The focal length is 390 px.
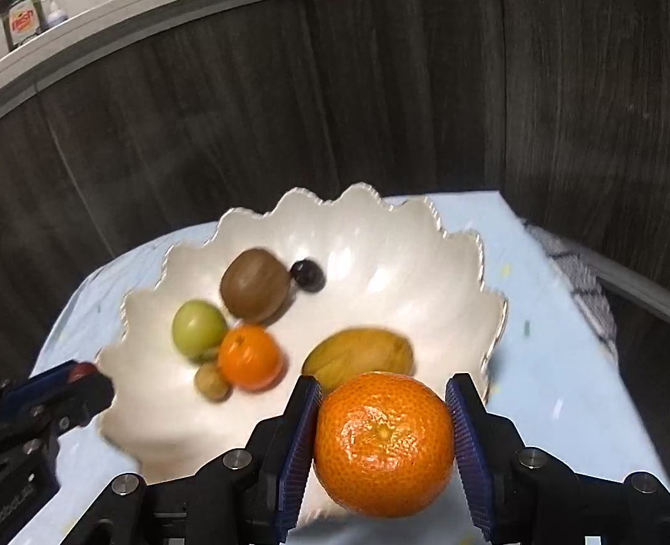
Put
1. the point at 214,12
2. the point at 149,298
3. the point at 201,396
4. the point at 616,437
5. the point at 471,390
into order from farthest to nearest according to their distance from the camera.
the point at 214,12 → the point at 149,298 → the point at 201,396 → the point at 616,437 → the point at 471,390

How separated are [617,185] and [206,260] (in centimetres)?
39.7

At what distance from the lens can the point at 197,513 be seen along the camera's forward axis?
0.191ft

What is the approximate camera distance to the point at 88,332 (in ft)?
1.21

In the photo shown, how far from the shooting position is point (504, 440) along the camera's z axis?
0.08 meters

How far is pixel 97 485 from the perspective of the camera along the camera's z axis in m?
0.23

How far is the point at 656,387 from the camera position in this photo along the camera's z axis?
0.35 m

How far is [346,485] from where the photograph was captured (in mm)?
90

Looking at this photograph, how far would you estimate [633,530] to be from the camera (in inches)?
1.70

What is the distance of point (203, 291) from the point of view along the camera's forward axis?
0.33 meters

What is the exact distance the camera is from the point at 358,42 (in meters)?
0.49

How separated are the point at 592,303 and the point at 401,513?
262 millimetres

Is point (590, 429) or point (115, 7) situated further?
point (115, 7)

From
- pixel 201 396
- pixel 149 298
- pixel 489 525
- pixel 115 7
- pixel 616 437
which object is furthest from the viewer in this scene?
pixel 115 7

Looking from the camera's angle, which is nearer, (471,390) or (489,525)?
(489,525)

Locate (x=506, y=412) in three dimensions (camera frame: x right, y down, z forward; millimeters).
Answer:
(107, 89, 218)

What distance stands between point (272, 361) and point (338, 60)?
496 millimetres

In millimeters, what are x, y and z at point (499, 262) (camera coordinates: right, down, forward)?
(143, -10, 320)

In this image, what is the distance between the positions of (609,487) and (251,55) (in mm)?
657

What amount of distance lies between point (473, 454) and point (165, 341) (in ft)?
0.92

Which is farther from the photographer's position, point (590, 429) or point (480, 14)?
point (480, 14)

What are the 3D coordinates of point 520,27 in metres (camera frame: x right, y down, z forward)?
(0.173, -0.244, 0.294)

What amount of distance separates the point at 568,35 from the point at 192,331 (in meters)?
0.41
